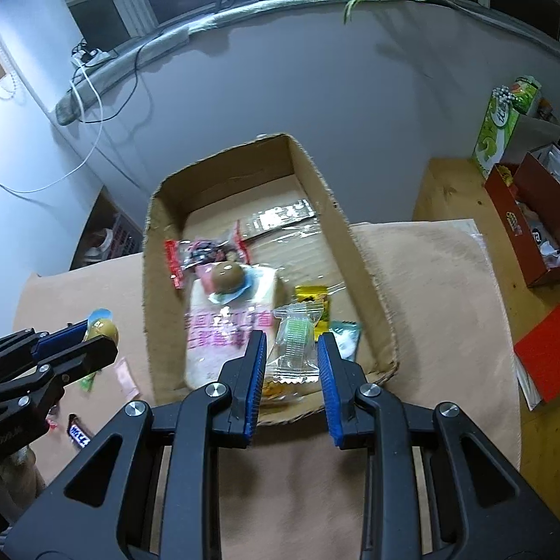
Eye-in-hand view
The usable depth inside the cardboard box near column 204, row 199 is 6 centimeters.
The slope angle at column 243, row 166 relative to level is 83°.
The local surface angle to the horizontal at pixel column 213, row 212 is 3°.
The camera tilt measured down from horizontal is 63°.
